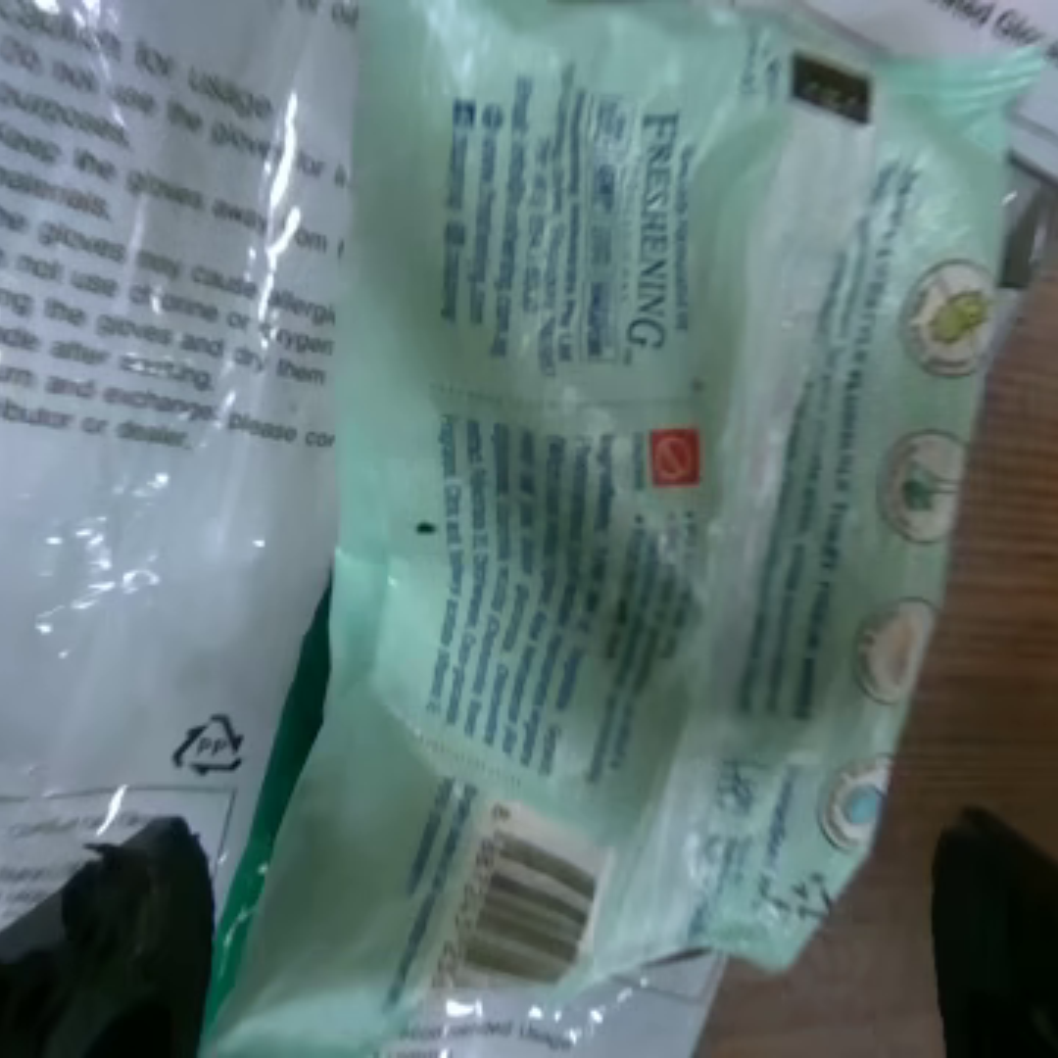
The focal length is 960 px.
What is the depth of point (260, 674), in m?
0.117
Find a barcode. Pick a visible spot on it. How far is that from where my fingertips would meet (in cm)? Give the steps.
Where the fingertips would meet: pixel (588, 868), depth ≈ 9.5 cm
Barcode: pixel (530, 894), depth ≈ 10.4 cm
Forward = object depth - fingertip depth = 10.4 - 9.5 = 0.9 cm
Right of the fingertips ≈ -0.6 cm
Down from the fingertips ≈ 0.6 cm
Total distance = √(forward² + right² + down²) = √(0.9² + (-0.6)² + 0.6²) = 1.2 cm
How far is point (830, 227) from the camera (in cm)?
9.4
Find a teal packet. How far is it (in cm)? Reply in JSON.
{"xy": [683, 230], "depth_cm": 8.7}
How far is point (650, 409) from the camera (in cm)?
9.2
